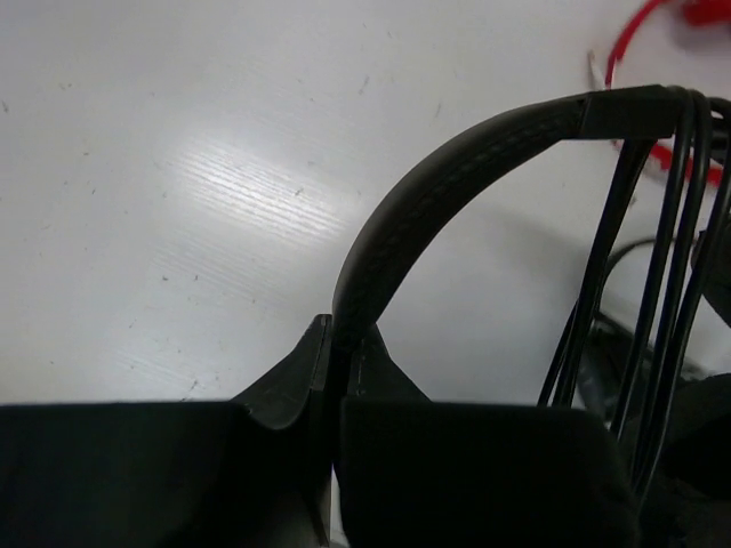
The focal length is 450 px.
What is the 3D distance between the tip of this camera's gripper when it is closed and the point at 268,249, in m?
0.237

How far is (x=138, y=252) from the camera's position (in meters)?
0.366

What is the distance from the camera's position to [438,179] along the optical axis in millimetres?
101

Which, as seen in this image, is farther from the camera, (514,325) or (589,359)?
(514,325)

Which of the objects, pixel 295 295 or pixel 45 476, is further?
pixel 295 295

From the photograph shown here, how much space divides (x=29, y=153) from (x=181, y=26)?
158 mm

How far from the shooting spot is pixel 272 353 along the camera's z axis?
14.89 inches

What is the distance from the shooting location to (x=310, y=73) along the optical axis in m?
0.361

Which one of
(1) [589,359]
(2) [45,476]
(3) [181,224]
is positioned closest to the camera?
(2) [45,476]

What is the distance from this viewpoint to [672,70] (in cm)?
37.5

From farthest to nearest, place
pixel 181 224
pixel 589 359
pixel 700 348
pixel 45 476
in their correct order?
pixel 700 348, pixel 181 224, pixel 589 359, pixel 45 476

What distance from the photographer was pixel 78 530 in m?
0.029

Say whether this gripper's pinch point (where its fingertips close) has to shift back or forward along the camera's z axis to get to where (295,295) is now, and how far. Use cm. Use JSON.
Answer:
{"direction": "forward", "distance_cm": 22.6}

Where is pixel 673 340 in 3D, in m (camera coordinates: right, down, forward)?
(0.079, 0.016, 0.115)

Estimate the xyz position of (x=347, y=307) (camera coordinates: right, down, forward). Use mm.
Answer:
(-4, 7, 109)

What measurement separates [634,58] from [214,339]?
1.391ft

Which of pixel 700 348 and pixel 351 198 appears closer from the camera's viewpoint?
pixel 351 198

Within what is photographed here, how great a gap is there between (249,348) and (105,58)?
0.848ft

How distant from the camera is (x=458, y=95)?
36.8cm

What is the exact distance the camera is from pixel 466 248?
379 mm

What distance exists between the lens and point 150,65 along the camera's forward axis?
1.161ft

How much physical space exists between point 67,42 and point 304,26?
186 millimetres

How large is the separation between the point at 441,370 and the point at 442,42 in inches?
10.74

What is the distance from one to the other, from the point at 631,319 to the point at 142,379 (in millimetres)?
423

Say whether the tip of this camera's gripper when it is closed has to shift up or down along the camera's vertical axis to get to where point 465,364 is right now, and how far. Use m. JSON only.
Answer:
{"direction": "down", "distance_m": 0.058}

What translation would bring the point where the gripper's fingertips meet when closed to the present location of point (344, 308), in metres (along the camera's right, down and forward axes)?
(0.001, -0.009, -0.040)

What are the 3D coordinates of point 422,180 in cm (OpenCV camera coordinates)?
(1.3, -2.2, 10.3)
